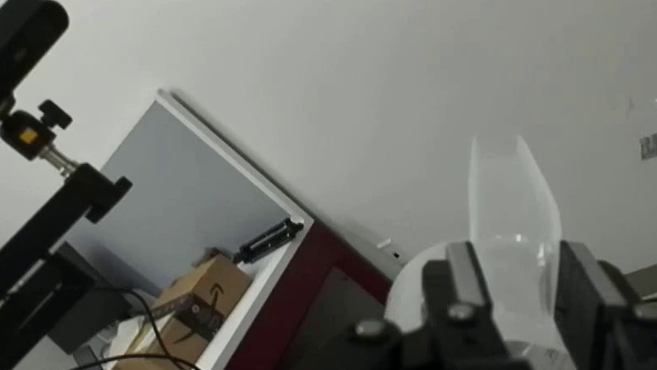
* **the spot at pixel (201, 328) camera distance:** 1.57 m
* **the spot at pixel (373, 212) z distance from camera:** 1.67 m
* **foreground pick, the spot at pixel (289, 238) vs the spot at pixel (572, 27):** the spot at pixel (572, 27)
* **distance between the spot at pixel (201, 328) and the spot at pixel (117, 355):** 0.33 m
* **direct distance the spot at pixel (624, 320)–the spot at pixel (289, 238):** 1.62 m
* **depth reading for the spot at pixel (117, 355):** 1.75 m
